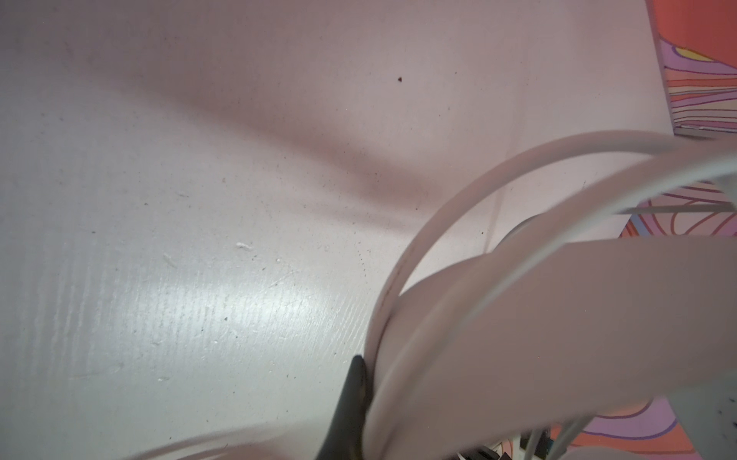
* **distance camera to the point at (79, 18):** 78mm
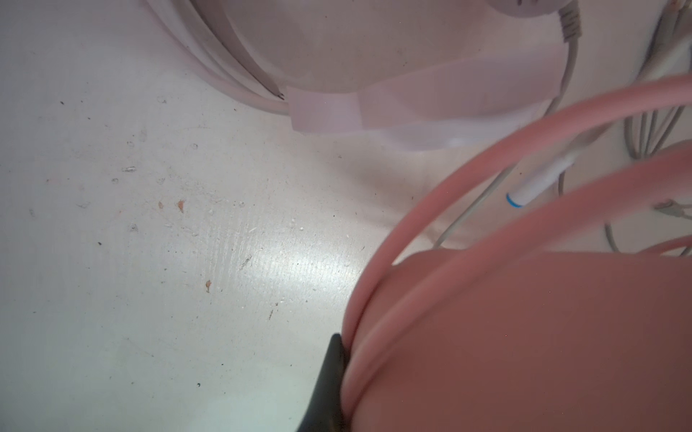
* **distance camera to the point at (79, 367):** 193mm
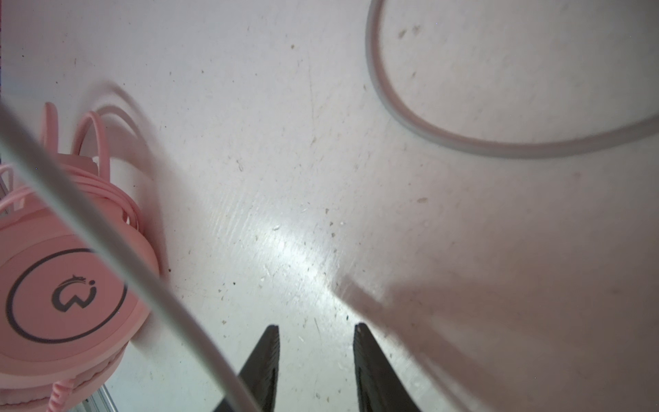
* **distance camera to the point at (403, 37):** 93mm
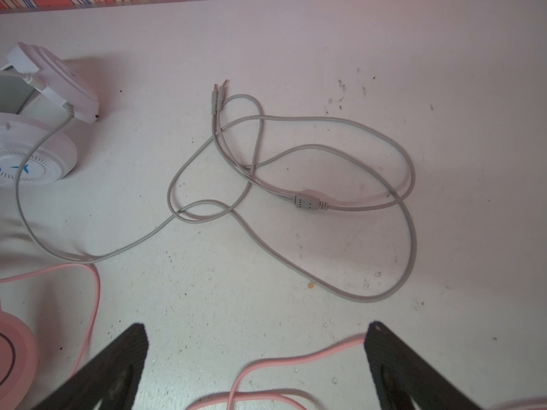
* **distance camera to the point at (514, 261):** 220mm
